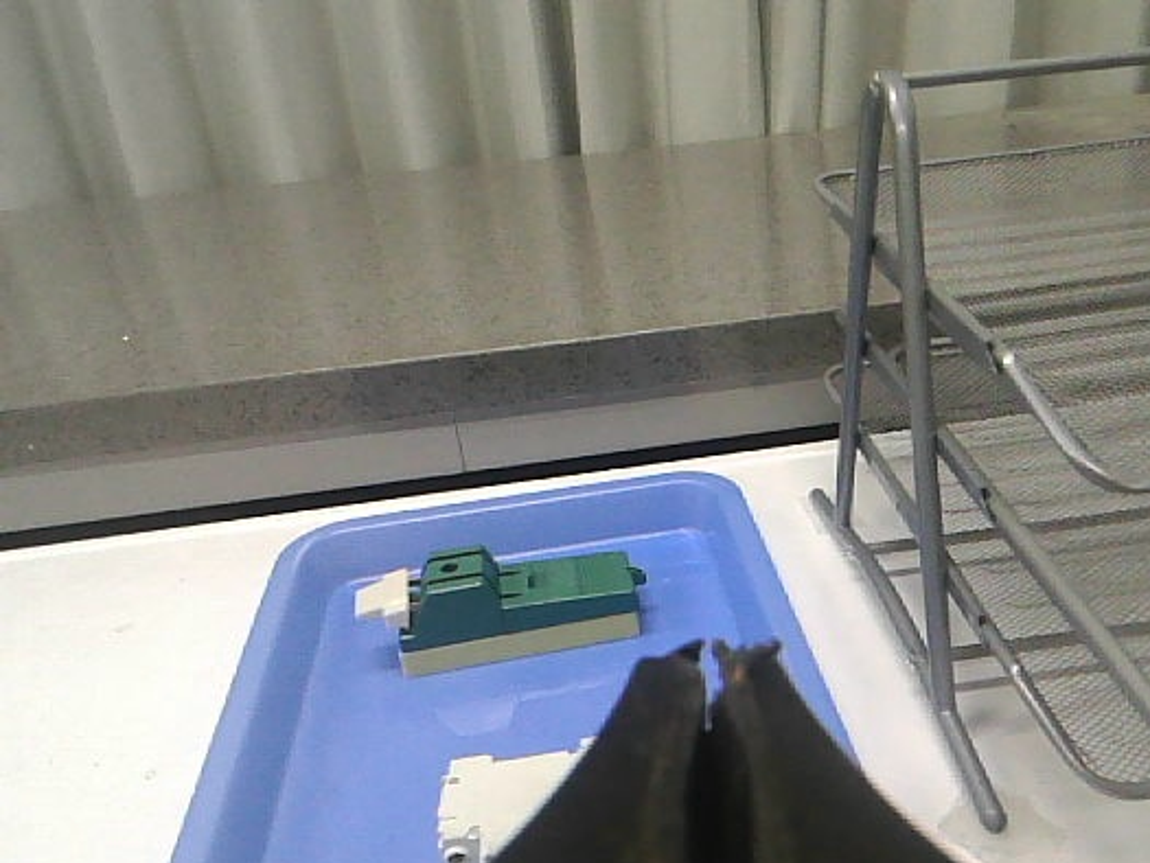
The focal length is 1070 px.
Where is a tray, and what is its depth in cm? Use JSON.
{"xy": [303, 855], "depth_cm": 43.9}
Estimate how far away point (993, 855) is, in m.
0.423
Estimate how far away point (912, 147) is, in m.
0.419
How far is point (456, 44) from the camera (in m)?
1.131
